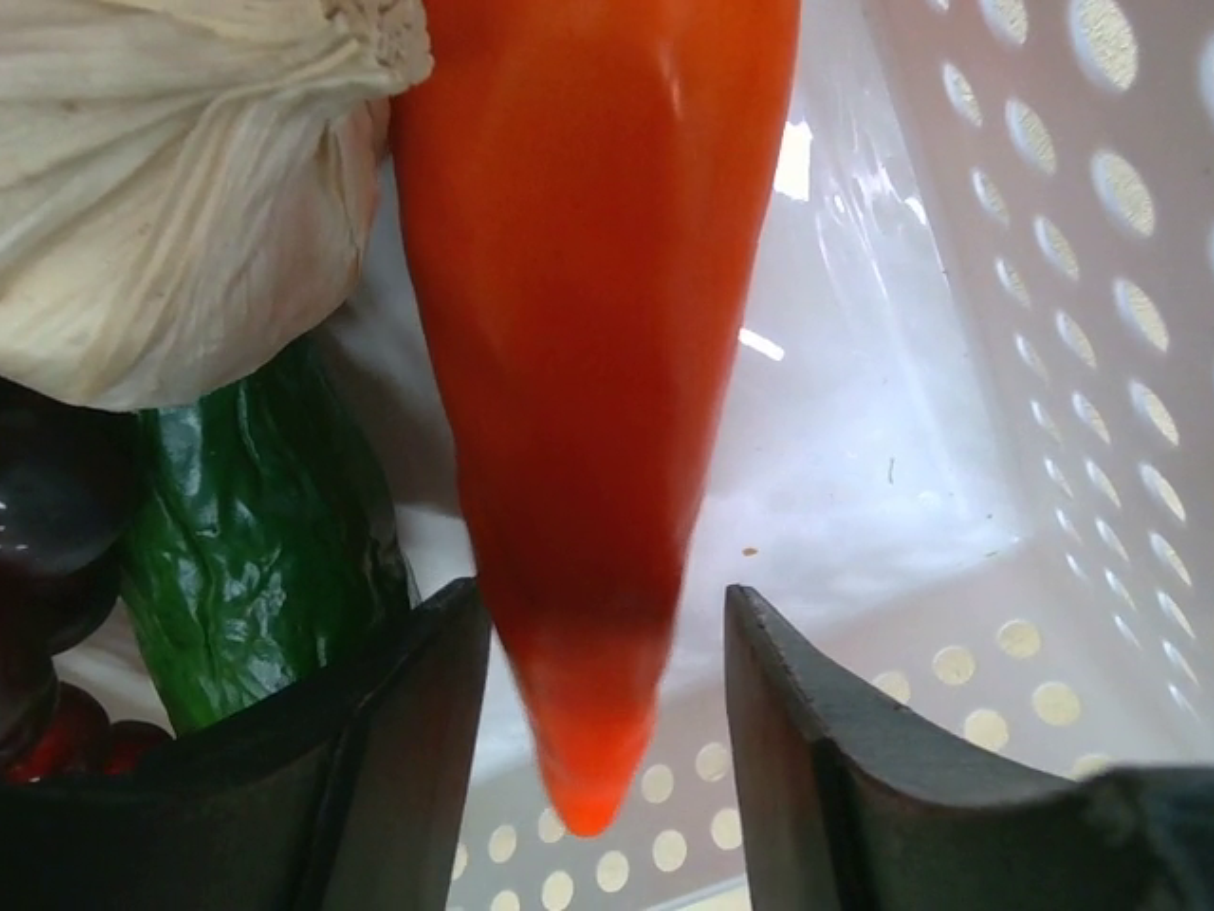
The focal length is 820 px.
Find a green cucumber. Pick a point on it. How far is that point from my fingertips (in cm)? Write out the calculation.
Where the fingertips would meet: at (605, 594), depth ~ 14.8 cm
Green cucumber: at (249, 551), depth ~ 10.7 cm
Ahead = object depth - fingertip depth = 10.7 - 14.8 = -4.1 cm
Right of the fingertips ~ -4.5 cm
Down from the fingertips ~ -1.2 cm
Distance = sqrt(ahead**2 + right**2 + down**2) = sqrt((-4.1)**2 + (-4.5)**2 + (-1.2)**2) = 6.2 cm
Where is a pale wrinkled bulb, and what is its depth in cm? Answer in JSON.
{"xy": [78, 190], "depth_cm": 5.5}
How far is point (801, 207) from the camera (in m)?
0.13
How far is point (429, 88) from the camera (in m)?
0.07
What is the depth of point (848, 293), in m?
0.14
